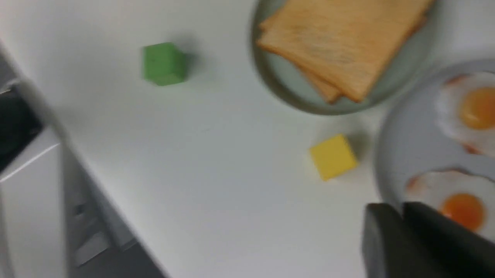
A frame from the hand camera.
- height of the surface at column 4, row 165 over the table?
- 1.6 cm
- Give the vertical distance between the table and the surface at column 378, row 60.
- 3.8 cm
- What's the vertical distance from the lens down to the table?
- 36.6 cm
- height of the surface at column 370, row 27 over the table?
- 4.3 cm
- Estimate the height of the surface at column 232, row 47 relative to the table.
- 0.0 cm
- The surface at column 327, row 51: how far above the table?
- 4.0 cm
